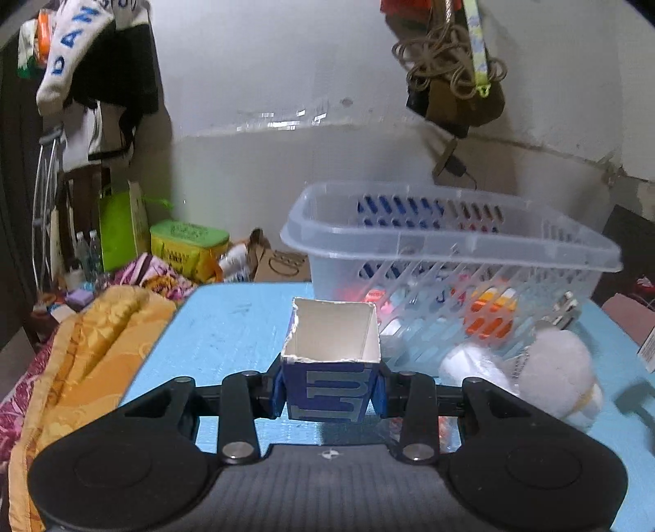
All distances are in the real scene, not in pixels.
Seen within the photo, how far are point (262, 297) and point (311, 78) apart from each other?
0.790 metres

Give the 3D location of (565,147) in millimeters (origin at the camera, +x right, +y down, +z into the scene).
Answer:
(874, -527, 768)

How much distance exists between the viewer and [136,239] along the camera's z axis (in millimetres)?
847

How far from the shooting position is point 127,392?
0.687 ft

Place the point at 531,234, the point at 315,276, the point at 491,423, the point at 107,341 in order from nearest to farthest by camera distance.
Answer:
the point at 491,423, the point at 315,276, the point at 531,234, the point at 107,341

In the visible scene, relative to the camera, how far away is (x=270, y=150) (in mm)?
890

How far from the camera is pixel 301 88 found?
793 millimetres

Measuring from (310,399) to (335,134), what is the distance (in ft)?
2.973

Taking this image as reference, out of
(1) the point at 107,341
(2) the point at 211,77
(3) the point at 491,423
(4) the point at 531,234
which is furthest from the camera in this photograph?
(2) the point at 211,77

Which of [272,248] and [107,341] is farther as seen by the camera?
[272,248]

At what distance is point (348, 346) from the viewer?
4.58 inches

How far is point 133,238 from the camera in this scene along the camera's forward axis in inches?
32.89

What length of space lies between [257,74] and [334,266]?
3.026 feet

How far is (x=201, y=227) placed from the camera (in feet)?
3.243

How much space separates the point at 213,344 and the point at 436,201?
0.277 metres

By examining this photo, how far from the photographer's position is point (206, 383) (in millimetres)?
227

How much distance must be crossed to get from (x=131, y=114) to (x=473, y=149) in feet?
3.676

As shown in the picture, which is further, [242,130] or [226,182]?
[226,182]

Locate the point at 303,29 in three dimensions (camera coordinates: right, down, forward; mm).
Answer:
(-75, -818, 693)

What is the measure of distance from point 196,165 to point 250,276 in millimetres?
435

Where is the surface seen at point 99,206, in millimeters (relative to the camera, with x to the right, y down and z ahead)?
(-758, -278, 777)

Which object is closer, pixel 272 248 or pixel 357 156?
pixel 357 156

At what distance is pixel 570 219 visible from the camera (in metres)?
0.236
